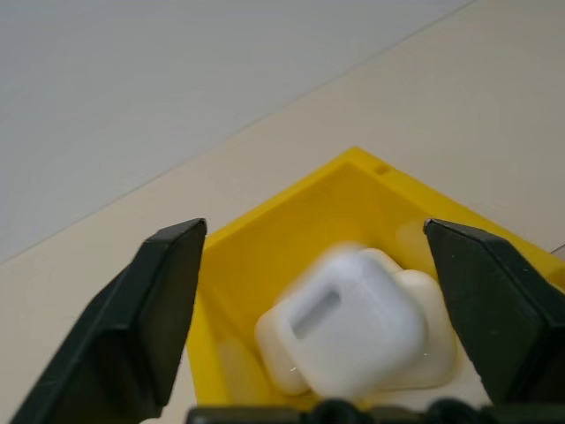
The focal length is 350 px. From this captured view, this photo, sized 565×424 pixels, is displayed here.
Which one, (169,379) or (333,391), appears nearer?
(169,379)

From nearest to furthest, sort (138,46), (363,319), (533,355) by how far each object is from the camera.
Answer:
(533,355), (363,319), (138,46)

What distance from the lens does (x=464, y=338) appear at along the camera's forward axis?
8.2 cm

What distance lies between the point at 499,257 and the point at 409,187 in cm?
8.0

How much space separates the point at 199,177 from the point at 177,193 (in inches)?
1.12

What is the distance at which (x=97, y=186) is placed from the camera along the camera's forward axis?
40.5 cm

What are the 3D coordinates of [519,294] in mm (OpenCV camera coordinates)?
(44, 15, 64)

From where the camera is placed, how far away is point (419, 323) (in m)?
0.129

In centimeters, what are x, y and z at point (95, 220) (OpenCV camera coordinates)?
(-22.2, 0.8, 41.0)

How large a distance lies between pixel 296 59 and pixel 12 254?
0.409m

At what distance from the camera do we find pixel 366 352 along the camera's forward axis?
0.445 feet

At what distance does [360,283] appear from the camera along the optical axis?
0.146 meters

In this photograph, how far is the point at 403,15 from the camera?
1.392 feet

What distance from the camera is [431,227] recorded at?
10.0 centimetres

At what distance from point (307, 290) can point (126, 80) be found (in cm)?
32.3

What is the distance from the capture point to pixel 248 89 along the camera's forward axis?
1.335 feet

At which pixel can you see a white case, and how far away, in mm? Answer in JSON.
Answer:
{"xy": [352, 330], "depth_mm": 142}
